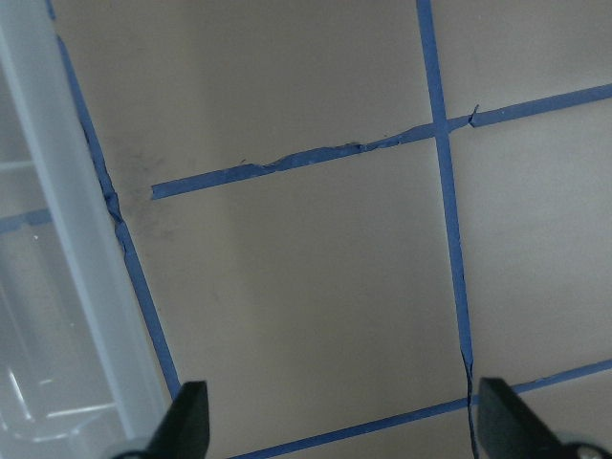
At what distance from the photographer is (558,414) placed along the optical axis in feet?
1.327

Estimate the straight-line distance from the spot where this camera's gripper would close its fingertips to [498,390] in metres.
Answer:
0.054

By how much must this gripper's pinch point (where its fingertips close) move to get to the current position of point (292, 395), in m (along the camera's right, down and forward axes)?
(-0.027, 0.080, 0.208)

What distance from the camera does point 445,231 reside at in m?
0.343

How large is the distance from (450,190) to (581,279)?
0.144m

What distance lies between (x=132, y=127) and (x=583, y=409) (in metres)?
0.454

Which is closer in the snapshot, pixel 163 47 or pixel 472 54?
pixel 163 47

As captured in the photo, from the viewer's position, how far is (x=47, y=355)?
334 millimetres

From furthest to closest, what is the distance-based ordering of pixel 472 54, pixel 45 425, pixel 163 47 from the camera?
pixel 45 425 > pixel 472 54 > pixel 163 47

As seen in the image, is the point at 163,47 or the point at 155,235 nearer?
the point at 163,47

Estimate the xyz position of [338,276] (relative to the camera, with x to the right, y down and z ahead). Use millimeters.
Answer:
(21, 39, 344)

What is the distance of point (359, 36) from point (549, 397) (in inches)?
13.82

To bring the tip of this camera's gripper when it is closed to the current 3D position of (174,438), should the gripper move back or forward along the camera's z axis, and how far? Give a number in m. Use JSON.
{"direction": "back", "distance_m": 0.049}

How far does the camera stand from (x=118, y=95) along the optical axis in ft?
0.955

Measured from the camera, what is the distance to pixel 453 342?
1.217ft

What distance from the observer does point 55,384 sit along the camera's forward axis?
341 mm

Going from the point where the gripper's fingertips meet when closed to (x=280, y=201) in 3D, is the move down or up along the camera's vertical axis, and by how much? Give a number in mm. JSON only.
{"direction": "up", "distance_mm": 78}

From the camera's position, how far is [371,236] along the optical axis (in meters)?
0.338

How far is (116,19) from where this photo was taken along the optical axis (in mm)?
279

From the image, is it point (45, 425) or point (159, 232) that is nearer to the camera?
point (159, 232)

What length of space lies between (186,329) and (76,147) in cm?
15.3

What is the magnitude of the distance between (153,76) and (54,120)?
71 mm

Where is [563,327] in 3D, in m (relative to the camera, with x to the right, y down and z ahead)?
(0.217, 0.087, 0.379)

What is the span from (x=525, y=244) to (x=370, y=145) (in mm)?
152

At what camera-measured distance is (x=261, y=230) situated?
327 mm

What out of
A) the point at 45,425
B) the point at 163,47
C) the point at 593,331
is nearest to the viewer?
the point at 163,47

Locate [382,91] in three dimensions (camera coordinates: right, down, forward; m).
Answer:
(0.049, -0.095, 0.309)
